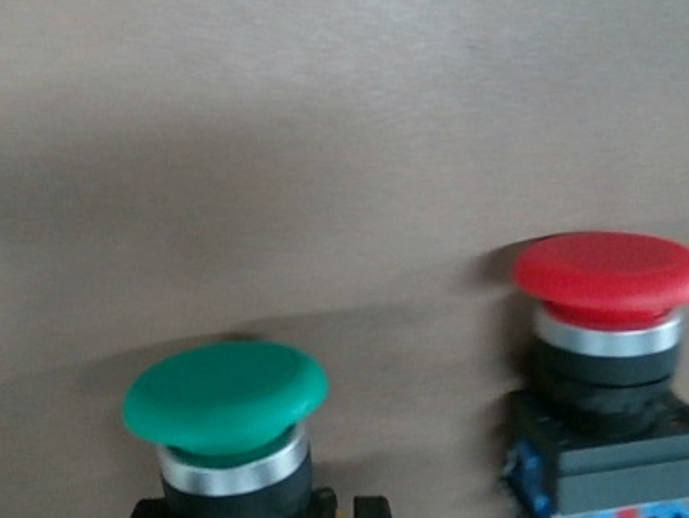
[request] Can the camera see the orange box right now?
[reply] No.
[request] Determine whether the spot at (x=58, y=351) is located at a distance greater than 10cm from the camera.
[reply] Yes.
